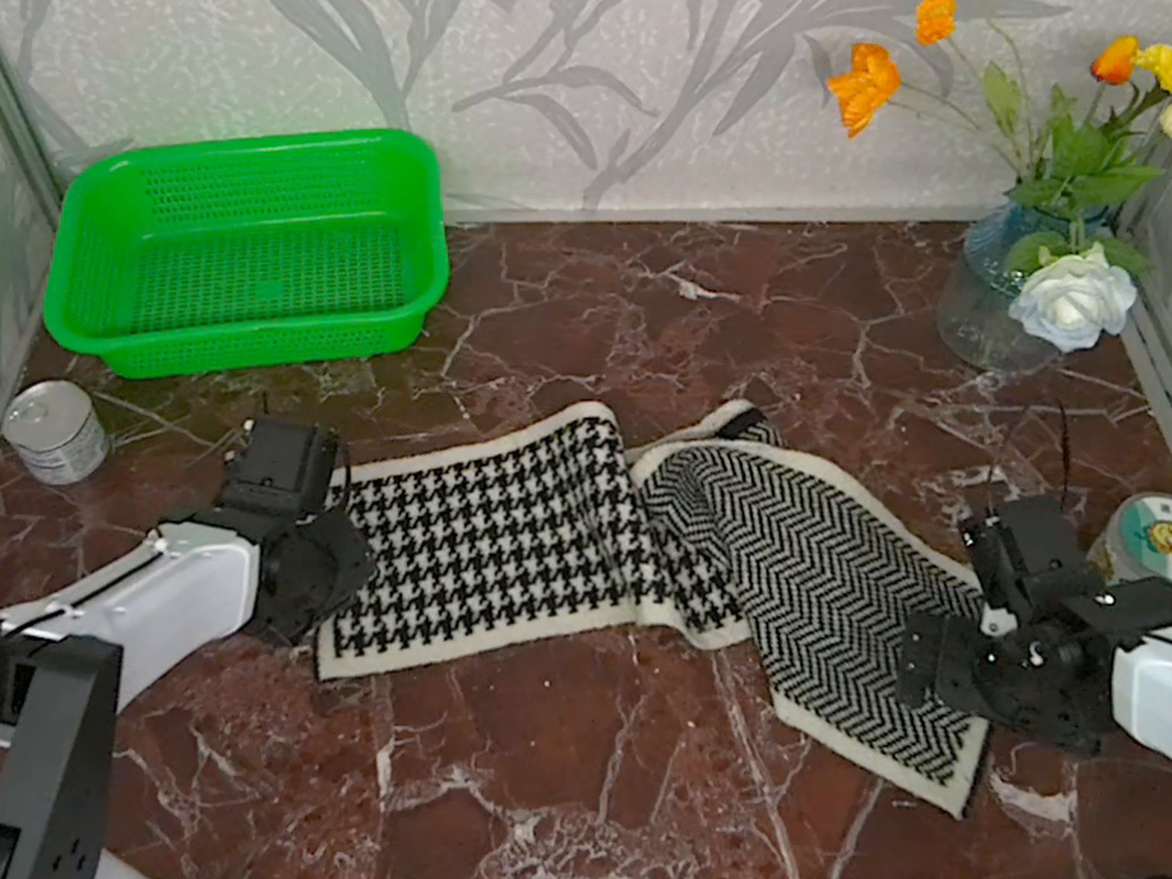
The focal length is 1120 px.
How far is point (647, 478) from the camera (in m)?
0.964
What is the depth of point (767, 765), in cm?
86.2
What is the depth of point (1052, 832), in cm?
83.7
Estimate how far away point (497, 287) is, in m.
1.183
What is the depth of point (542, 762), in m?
0.865
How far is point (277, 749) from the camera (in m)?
0.871
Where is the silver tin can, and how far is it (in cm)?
(58, 433), 98.7 cm
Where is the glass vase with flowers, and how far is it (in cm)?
(1043, 261), 83.8 cm
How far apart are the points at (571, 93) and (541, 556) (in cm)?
47.9
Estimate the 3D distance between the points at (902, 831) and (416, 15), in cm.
81.7
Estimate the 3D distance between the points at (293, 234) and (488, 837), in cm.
66.1
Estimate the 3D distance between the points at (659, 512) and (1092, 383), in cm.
47.3
